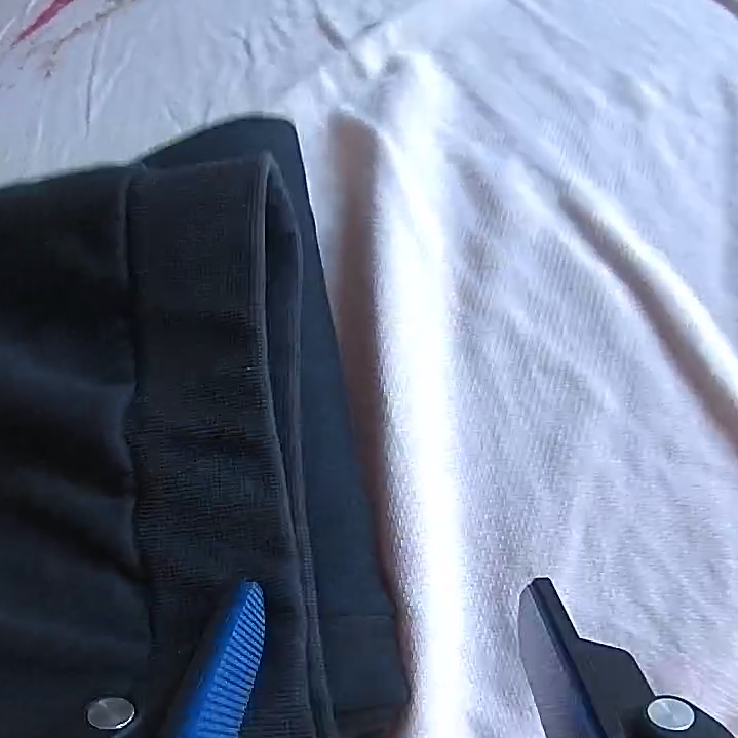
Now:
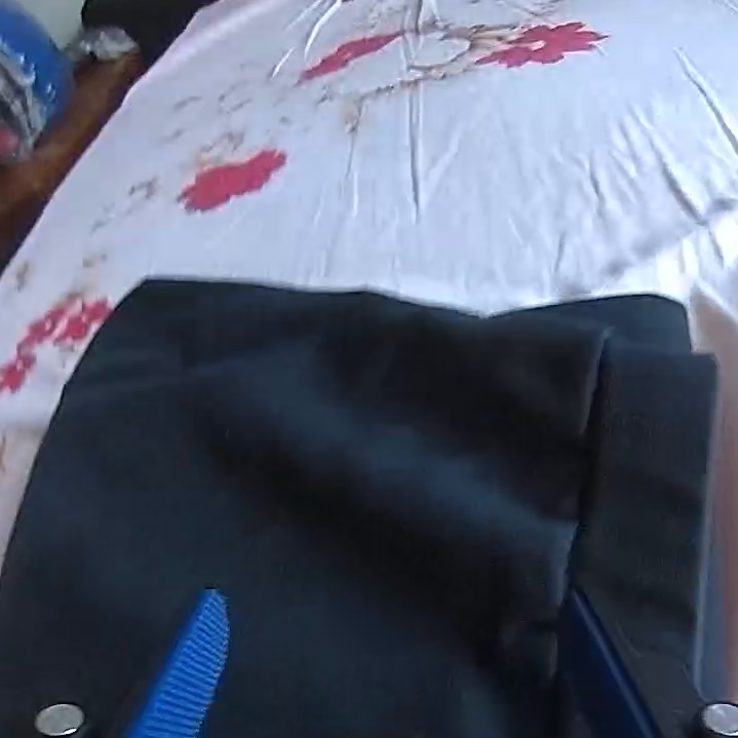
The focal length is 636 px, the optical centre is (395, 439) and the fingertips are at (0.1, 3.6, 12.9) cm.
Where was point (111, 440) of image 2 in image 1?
out of view
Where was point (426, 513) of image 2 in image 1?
[15, 408]
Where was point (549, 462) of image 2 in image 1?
[103, 326]
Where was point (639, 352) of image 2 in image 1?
[168, 183]
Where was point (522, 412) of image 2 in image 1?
[83, 281]
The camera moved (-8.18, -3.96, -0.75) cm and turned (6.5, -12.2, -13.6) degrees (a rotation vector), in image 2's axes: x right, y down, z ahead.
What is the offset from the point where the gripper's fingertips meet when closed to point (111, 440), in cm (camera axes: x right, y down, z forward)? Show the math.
In image 1: out of view, so can't triangulate
Depth ≈ 24.1 cm
Right of the camera ≈ -11.6 cm
Down from the camera ≈ 0.1 cm
From the fingertips = (right, down, depth) − fingertips = (-11.6, 0.1, 24.1) − (0.1, 3.6, 12.9) = (-11.7, -3.5, 11.2) cm
Is that point where the fingertips would close? no
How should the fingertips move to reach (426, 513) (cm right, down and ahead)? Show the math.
In image 1: (15, 408)
Lens distortion: too large to triangulate
Depth ≈ 17.9 cm
Right of the camera = (x − centre x) × depth ÷ focal length = (426 − 395) × 17.9 ÷ 636 = 0.9 cm
Down from the camera = (y − centre y) × depth ÷ focal length = (513 − 439) × 17.9 ÷ 636 = 2.1 cm
From the fingertips = (right, down, depth) − fingertips = (0.9, 2.1, 17.9) − (0.1, 3.6, 12.9) = (0.8, -1.5, 5.0) cm
Is that point where the fingertips would close? no
